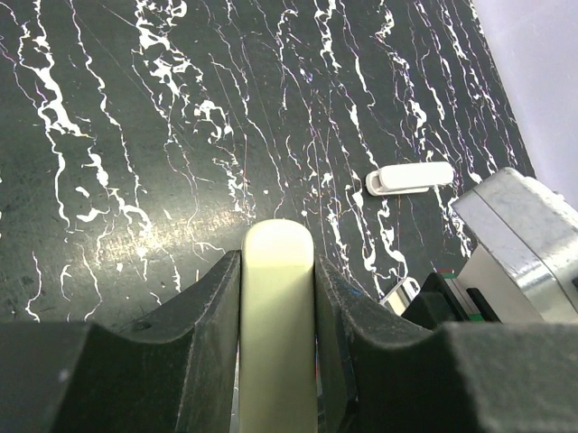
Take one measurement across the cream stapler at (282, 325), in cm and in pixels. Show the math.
True size ≈ 2.7 cm
Edges: (240, 327), (314, 325)
Apparent size = √((314 − 240)² + (327 − 325)²) = 74 px
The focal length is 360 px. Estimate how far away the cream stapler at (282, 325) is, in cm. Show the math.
Depth = focal length × true size ÷ apparent size = 360 × 2.7 ÷ 74 = 13.1 cm
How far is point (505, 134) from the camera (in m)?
0.612
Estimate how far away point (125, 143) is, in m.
0.310
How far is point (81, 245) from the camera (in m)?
0.279
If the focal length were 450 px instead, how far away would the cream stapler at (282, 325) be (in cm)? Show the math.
Depth = focal length × true size ÷ apparent size = 450 × 2.7 ÷ 74 = 16.4 cm
